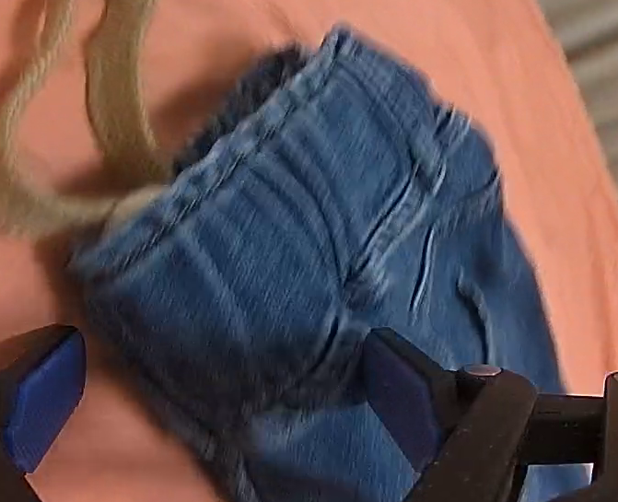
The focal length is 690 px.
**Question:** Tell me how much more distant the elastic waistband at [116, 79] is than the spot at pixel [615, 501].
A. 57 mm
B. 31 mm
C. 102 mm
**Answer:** C

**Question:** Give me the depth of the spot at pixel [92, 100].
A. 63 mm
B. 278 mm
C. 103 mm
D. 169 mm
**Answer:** D

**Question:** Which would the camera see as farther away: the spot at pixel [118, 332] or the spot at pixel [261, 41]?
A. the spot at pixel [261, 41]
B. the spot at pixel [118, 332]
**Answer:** A

